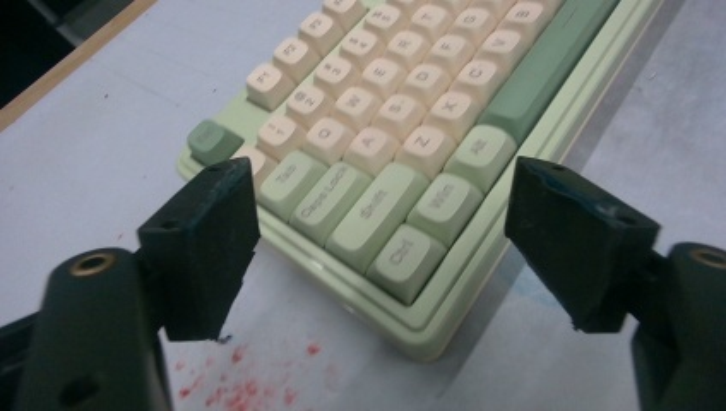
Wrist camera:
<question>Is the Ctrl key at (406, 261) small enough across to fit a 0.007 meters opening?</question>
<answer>No</answer>
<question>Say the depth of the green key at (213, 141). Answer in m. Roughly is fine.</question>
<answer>0.16 meters</answer>
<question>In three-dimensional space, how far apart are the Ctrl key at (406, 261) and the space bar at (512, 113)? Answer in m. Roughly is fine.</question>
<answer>0.07 meters</answer>
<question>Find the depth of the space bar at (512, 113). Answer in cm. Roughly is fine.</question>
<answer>13 centimeters</answer>
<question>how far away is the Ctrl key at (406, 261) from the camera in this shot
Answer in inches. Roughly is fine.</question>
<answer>5 inches</answer>
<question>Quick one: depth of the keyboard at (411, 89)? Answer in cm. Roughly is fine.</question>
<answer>15 centimeters</answer>
